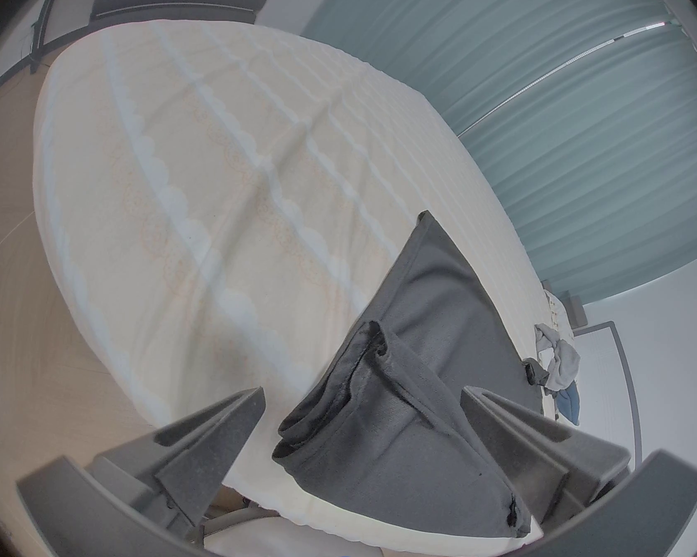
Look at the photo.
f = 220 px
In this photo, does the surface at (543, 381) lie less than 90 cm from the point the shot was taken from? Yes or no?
yes

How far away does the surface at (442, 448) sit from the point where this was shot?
14.8 cm

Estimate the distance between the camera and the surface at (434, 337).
19.7 cm

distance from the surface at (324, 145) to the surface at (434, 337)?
23.3 cm

